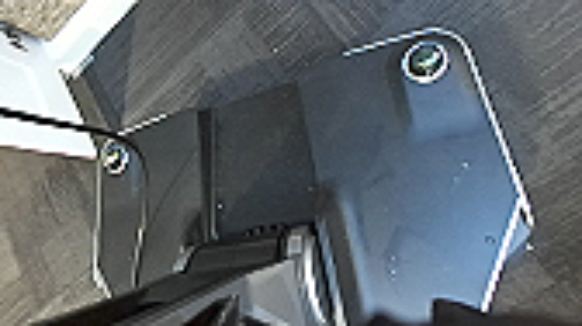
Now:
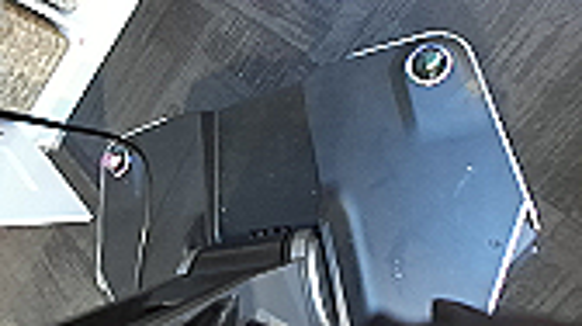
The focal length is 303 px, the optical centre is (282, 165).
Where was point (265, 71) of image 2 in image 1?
[300, 55]
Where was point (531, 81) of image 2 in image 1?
[568, 141]
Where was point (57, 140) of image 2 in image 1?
[79, 68]
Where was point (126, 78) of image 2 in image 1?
[159, 23]
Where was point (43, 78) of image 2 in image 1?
[77, 2]
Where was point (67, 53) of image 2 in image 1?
out of view
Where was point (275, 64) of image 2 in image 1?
[312, 51]
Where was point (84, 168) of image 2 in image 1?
[100, 104]
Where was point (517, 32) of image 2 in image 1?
[571, 87]
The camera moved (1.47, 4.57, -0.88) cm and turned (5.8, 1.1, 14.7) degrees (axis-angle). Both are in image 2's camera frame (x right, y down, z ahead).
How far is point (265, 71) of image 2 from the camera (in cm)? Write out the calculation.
In image 1: (300, 55)
Lens distortion: small
Corrected for the turn = (300, 55) rotated by (-5.8, -1.1, -14.7) degrees = (270, 88)
Parallax in y = 88 - 71 = 17 px
Pixels from centre = 88 - 165 = -77 px
Depth = (focal length * move down - pixels from centre * move ahead) / parallax = (303 * 4.57 - (-77) * (-0.88)) / 17 = (1384.71 - 67.76) / 17 = 1316.95 / 17 = 77.5 cm
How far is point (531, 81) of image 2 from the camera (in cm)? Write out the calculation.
In image 1: (568, 141)
Lens distortion: small
Corrected for the turn = (568, 141) rotated by (-5.8, -1.1, -14.7) degrees = (542, 103)
Parallax in y = 103 - 81 = 22 px
Pixels from centre = 103 - 165 = -62 px
Depth = (focal length * move down - pixels from centre * move ahead) / parallax = (303 * 4.57 - (-62) * (-0.88)) / 22 = (1384.71 - 54.56) / 22 = 1330.15 / 22 = 60.5 cm
